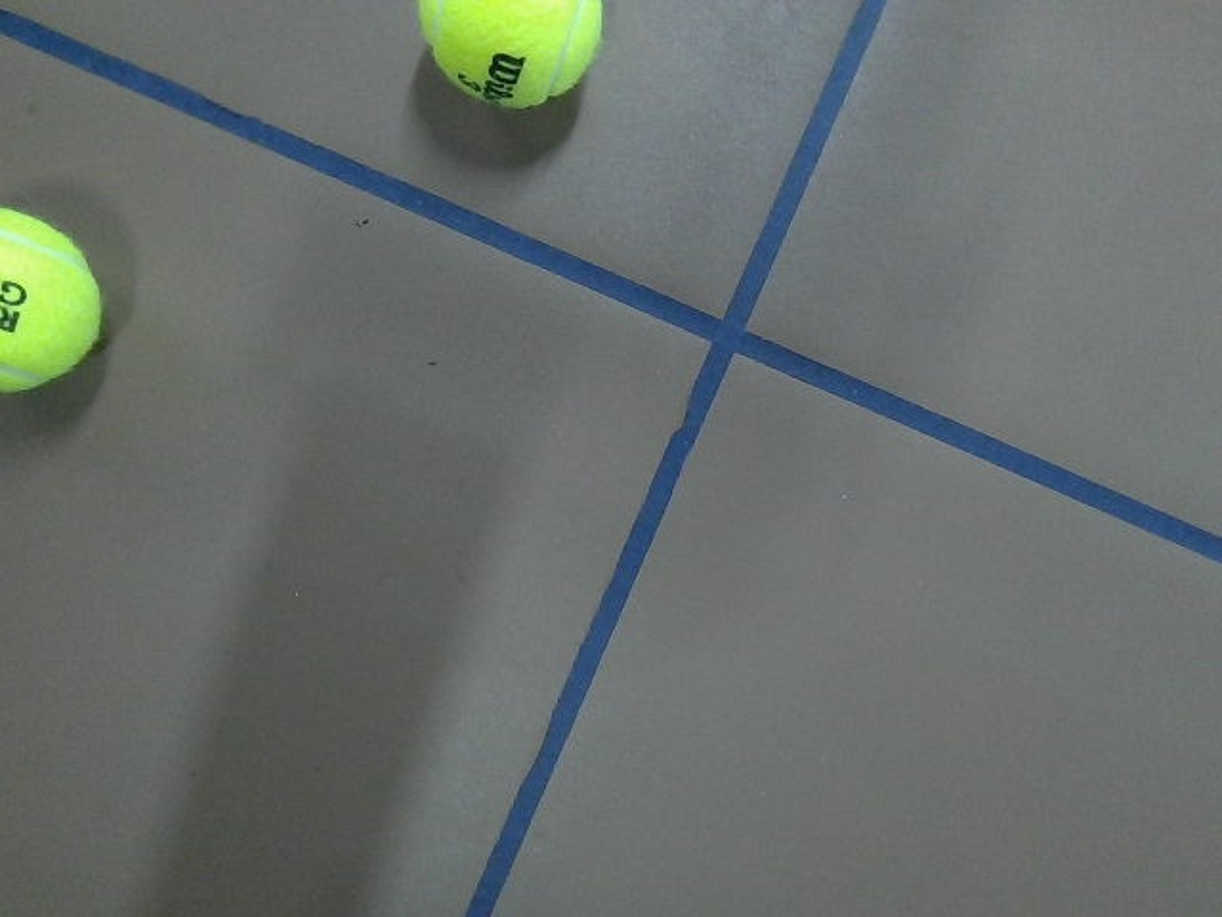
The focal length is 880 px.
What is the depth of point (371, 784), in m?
0.371
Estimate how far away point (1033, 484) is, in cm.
37.7
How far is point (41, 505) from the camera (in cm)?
36.6
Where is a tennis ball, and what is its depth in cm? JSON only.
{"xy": [510, 52], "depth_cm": 31.5}
